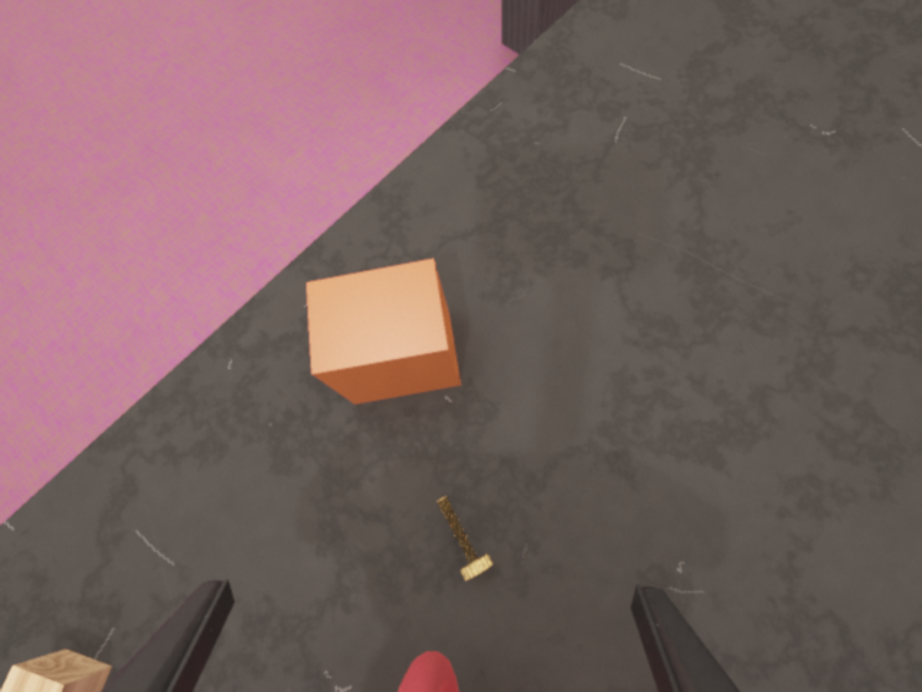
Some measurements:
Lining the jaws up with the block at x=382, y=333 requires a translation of 22 mm left and 31 mm up.
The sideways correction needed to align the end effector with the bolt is 8 mm right.
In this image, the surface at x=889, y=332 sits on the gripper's right.
